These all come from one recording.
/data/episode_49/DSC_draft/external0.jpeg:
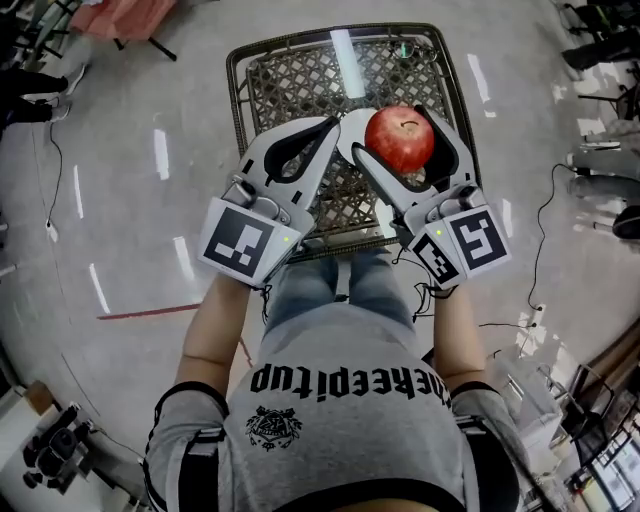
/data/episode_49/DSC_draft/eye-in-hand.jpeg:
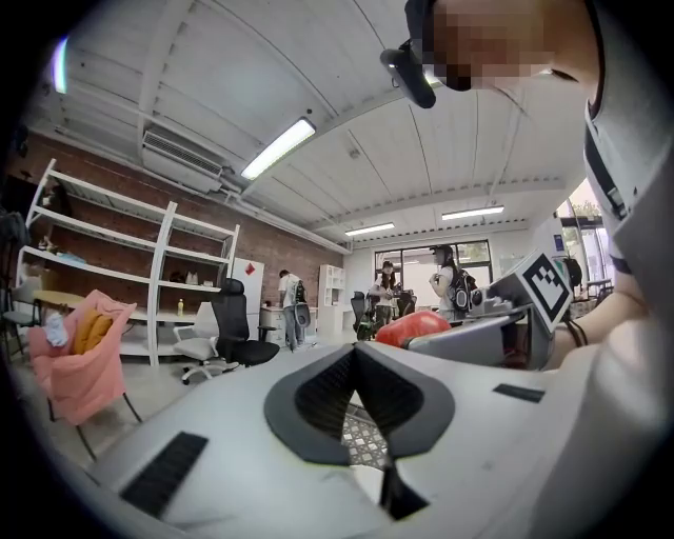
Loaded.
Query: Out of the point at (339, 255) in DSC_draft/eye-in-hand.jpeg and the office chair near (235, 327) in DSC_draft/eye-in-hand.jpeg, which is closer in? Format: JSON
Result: {"result": "office chair near (235, 327) in DSC_draft/eye-in-hand.jpeg"}
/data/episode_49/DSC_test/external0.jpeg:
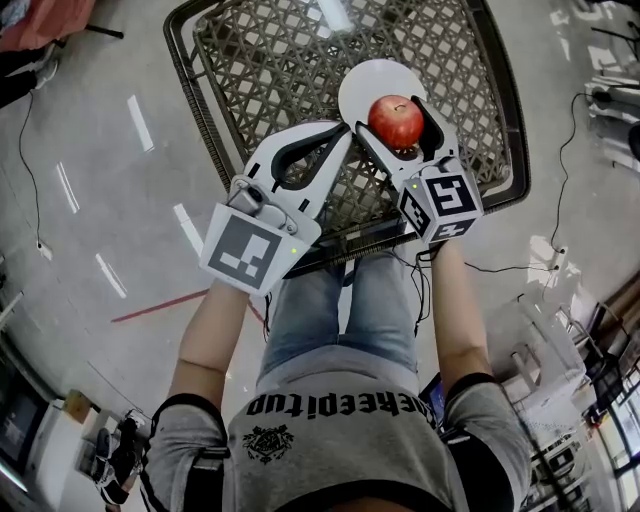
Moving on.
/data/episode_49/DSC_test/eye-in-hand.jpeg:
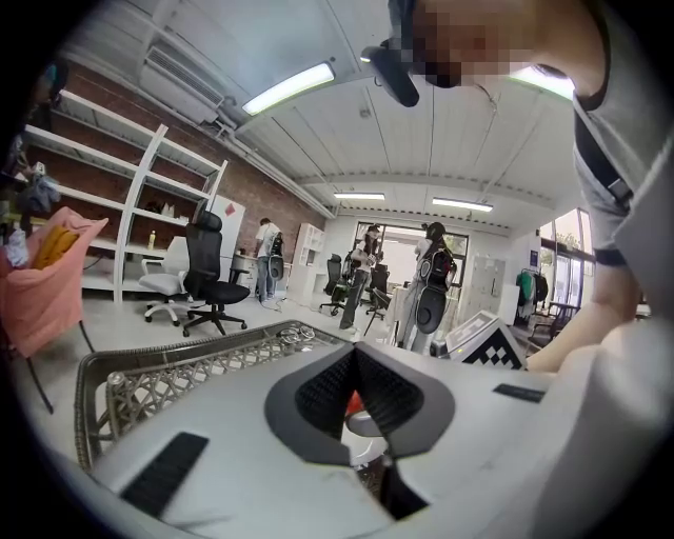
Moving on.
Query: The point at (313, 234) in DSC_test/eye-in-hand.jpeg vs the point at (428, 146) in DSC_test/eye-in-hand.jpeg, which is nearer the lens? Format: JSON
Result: {"result": "point at (428, 146) in DSC_test/eye-in-hand.jpeg"}
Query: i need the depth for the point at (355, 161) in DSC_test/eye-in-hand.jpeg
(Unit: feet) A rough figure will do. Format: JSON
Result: {"result_ft": 8}
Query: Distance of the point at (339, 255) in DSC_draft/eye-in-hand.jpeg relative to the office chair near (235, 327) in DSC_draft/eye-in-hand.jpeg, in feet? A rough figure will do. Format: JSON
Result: {"result_ft": 12}
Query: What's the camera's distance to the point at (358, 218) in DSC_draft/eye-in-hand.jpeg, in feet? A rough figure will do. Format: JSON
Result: {"result_ft": 9}
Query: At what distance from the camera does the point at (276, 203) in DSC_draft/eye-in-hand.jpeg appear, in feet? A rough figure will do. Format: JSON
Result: {"result_ft": 9}
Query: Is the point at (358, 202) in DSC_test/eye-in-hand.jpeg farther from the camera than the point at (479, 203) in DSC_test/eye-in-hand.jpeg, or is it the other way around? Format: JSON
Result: {"result": "point at (358, 202) in DSC_test/eye-in-hand.jpeg"}
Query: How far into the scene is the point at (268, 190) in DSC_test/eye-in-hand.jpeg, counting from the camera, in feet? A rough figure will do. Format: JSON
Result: {"result_ft": 9}
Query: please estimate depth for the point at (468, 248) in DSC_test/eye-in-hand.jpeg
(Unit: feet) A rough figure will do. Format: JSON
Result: {"result_ft": 11}
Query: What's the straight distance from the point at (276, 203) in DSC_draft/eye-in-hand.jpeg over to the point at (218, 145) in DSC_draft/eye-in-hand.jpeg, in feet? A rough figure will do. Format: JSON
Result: {"result_ft": 5}
